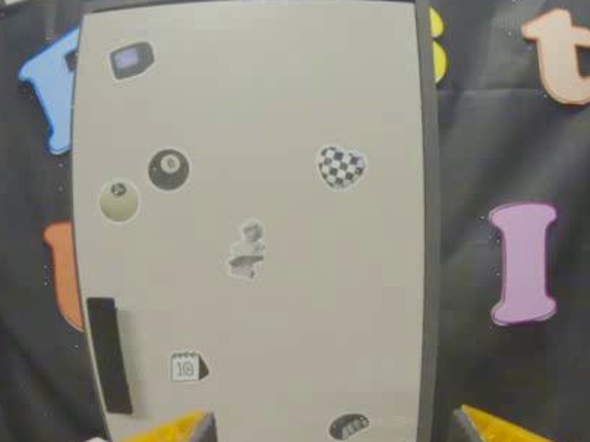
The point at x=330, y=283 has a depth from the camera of 470 mm.
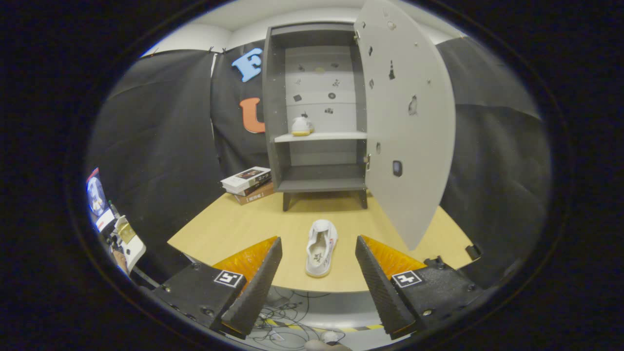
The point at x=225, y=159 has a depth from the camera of 1091 mm.
